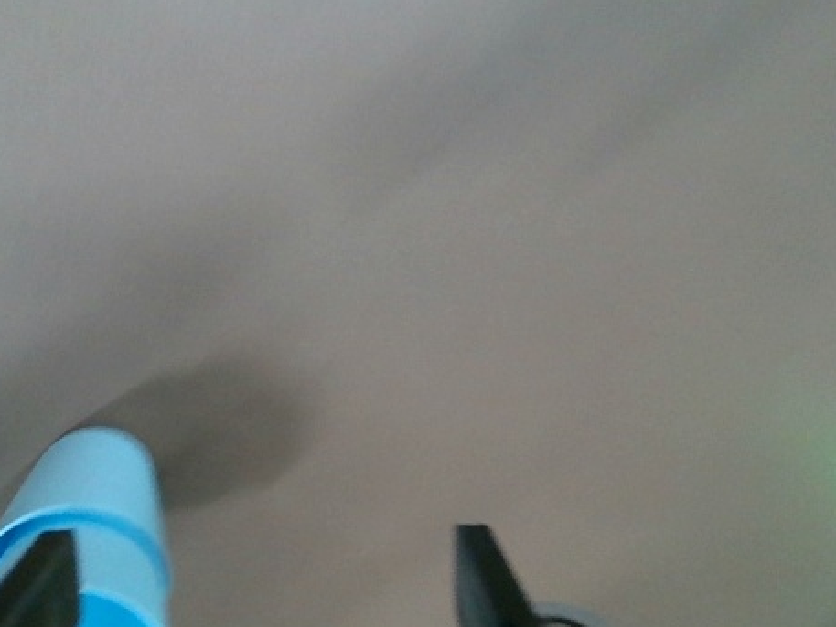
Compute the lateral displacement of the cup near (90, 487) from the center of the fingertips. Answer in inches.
3.1 in left
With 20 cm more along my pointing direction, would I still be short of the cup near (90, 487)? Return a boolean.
False
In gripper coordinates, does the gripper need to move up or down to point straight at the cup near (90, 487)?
Down
